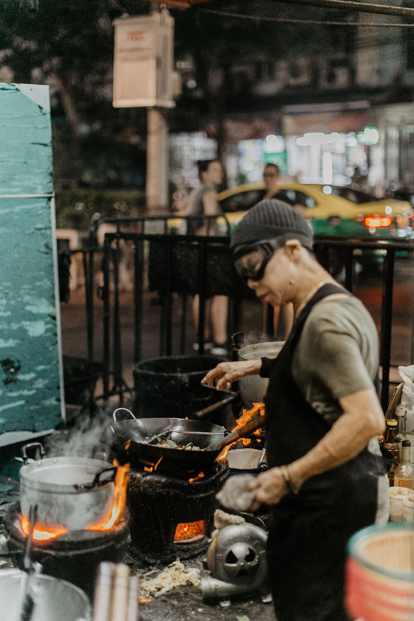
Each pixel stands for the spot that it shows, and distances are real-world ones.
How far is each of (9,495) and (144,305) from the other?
8.35 m

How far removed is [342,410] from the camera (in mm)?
2342

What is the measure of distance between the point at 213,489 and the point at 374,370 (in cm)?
170

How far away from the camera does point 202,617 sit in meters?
3.45

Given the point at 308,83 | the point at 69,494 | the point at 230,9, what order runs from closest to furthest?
the point at 69,494 < the point at 230,9 < the point at 308,83

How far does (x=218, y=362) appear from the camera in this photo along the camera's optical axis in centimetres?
557

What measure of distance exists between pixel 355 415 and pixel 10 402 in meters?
3.29

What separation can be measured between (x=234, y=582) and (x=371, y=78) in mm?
27640

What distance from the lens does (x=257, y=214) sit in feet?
8.25

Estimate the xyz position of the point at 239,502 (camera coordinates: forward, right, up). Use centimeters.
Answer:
(235, 12, -68)

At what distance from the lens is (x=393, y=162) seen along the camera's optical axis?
29.7m

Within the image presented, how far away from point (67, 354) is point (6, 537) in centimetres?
551

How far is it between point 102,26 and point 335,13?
2.09m

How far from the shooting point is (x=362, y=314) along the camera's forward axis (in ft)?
7.80

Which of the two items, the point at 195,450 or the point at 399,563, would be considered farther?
the point at 195,450

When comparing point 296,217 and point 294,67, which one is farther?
point 294,67

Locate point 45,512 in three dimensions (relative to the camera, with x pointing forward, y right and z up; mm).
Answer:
(3244, -784, -983)

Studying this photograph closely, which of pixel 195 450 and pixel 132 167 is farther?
pixel 132 167

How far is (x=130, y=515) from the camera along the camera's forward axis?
12.8ft

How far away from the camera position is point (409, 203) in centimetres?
1617

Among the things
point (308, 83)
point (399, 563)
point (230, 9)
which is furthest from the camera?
point (308, 83)

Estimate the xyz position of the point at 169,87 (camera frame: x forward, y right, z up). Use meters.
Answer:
(8.91, -0.49, 2.98)

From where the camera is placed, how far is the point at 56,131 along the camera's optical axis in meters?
20.9
